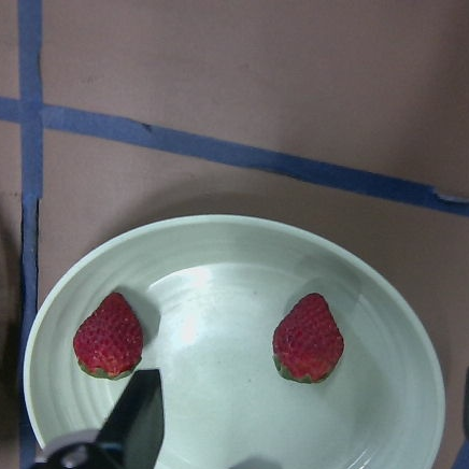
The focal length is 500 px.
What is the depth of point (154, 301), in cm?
23.5
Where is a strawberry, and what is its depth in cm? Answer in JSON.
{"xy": [109, 339], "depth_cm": 22.1}
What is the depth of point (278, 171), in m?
0.215
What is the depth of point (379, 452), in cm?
25.2
